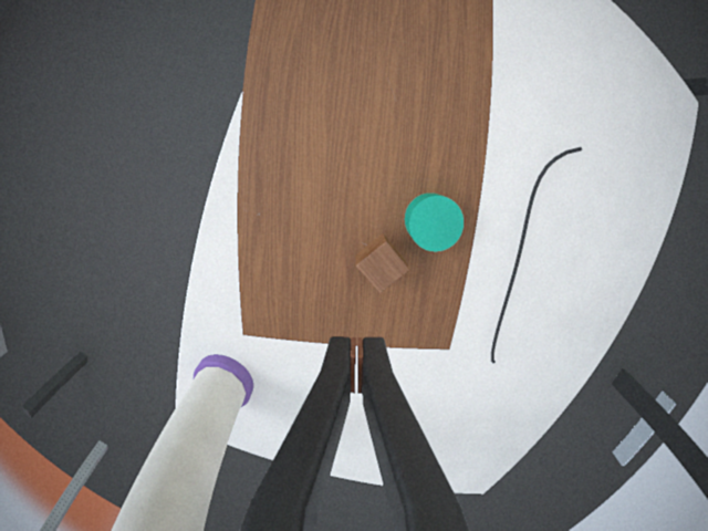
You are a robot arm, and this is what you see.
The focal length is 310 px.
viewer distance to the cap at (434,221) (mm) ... 309
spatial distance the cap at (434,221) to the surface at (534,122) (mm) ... 183
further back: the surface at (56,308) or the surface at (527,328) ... surface at (56,308)
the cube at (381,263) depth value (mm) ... 314
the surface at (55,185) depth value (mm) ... 1134
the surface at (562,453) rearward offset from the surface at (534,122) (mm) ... 1502
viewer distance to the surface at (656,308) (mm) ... 1394
